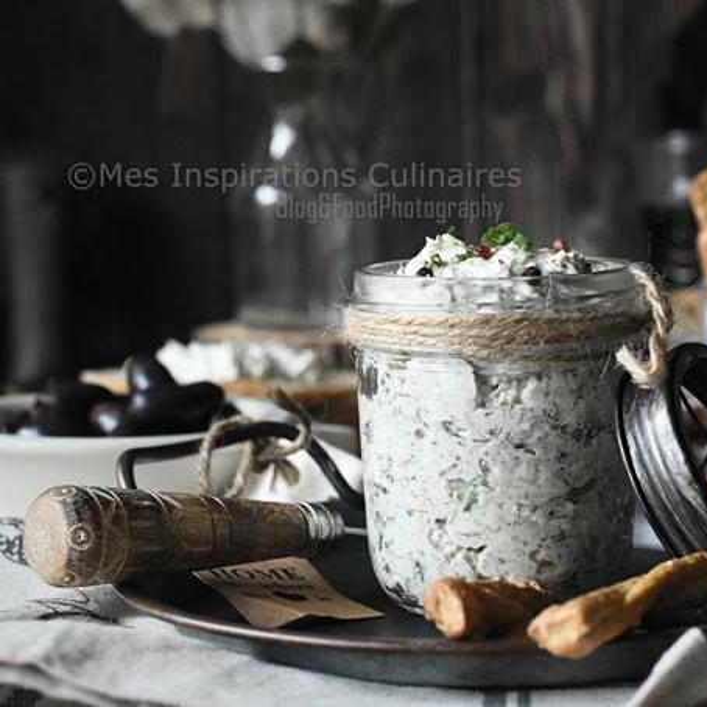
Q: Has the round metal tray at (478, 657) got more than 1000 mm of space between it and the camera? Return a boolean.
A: false
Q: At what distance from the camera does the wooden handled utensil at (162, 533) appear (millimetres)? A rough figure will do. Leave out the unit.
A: 636
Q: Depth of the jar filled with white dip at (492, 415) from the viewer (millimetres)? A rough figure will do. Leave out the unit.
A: 622
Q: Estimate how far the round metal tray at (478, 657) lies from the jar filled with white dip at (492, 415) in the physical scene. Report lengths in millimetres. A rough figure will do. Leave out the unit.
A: 79
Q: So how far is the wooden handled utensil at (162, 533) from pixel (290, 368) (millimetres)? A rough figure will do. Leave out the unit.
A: 315
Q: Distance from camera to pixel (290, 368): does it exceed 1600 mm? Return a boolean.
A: false
